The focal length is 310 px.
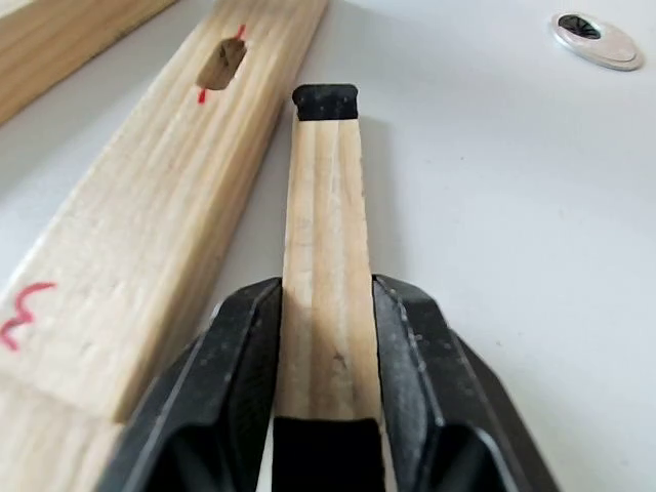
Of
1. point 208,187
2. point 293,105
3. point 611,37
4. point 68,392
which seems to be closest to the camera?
point 68,392

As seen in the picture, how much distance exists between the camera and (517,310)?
103mm

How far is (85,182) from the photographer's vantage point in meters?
0.09

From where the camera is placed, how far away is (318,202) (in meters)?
0.10

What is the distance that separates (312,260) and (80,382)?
0.06 m

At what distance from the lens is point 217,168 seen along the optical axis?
9.3 centimetres

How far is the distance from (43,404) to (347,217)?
0.282ft

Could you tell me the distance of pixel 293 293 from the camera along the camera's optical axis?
87 mm

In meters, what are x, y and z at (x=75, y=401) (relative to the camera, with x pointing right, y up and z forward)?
(-0.052, -0.028, 0.064)

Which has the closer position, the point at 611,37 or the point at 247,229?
the point at 247,229

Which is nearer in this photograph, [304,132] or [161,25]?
[304,132]

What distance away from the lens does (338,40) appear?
0.16 m

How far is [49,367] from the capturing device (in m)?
0.07

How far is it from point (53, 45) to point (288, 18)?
3.64 inches

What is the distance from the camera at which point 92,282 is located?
0.07 metres

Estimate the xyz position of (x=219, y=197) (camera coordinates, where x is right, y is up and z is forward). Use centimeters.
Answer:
(-3.1, 1.9, 9.0)

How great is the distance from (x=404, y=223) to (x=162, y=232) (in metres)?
0.08
